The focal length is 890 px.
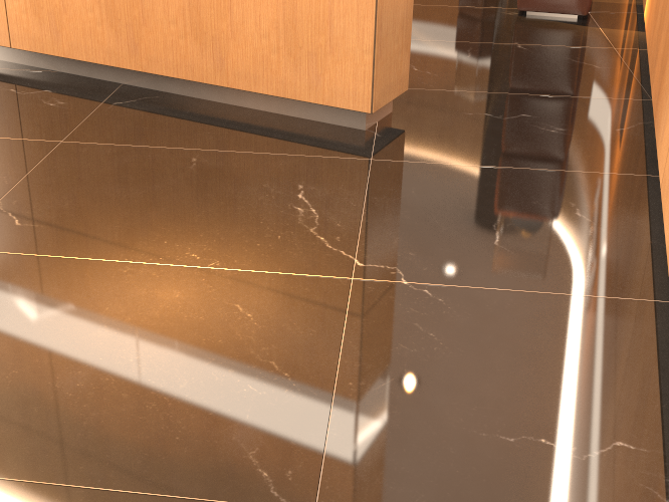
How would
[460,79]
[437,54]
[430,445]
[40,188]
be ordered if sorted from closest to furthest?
1. [430,445]
2. [40,188]
3. [460,79]
4. [437,54]

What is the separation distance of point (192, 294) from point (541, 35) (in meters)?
3.69

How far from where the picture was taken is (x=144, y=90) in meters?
4.42

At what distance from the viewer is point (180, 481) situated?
198 centimetres

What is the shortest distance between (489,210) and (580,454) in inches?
51.7

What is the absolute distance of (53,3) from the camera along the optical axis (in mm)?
4437

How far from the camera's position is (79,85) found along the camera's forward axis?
14.7ft

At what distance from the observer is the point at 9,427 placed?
2114 mm

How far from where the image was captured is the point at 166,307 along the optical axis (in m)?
2.61

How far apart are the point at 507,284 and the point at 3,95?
9.13 feet

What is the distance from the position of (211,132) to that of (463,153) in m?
1.11

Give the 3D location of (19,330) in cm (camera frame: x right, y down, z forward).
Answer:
(-88, 22, 248)

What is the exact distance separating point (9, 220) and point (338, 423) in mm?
1560

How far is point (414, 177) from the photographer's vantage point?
11.5ft

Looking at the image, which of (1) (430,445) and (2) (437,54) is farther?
(2) (437,54)

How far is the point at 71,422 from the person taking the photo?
2.14 meters

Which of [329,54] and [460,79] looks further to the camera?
[460,79]

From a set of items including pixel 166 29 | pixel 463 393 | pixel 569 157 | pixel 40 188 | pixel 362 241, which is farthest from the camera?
pixel 166 29

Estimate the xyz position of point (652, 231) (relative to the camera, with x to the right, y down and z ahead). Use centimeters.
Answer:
(110, -7, 315)

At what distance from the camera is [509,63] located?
197 inches

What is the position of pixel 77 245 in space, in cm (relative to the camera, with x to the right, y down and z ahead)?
(-85, -2, 294)

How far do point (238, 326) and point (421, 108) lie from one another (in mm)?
2068

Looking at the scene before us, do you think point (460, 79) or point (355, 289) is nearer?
point (355, 289)
